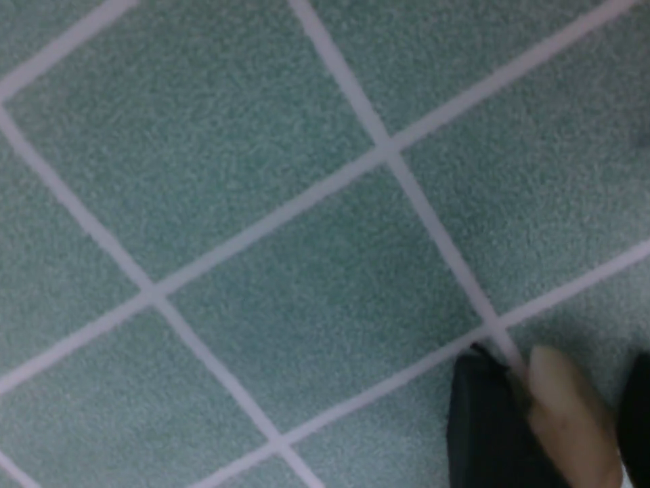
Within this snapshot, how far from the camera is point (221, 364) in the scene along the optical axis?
4.21 inches

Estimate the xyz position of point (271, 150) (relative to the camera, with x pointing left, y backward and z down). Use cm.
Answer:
(0.8, -9.4, -1.4)

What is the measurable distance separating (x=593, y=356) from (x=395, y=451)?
0.04 meters

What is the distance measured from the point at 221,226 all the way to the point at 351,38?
0.115 feet

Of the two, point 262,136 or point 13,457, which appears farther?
point 13,457

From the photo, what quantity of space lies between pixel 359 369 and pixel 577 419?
0.04m

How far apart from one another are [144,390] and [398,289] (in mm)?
48

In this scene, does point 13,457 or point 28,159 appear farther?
point 13,457

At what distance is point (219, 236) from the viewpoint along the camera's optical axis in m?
0.10

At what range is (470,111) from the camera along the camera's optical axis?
93 millimetres

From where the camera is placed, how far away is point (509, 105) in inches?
3.66

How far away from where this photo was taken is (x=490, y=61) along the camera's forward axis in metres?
0.09

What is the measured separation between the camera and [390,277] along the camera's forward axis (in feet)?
0.34

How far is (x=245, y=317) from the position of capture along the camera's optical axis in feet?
0.34

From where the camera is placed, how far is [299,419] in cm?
11.1

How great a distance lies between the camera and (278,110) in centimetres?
9.2

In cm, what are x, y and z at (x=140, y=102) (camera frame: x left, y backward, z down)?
(2.7, -9.1, -2.1)

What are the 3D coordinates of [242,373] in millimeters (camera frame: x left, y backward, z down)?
(15, -108, 23)

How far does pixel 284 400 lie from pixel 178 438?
2.1 cm
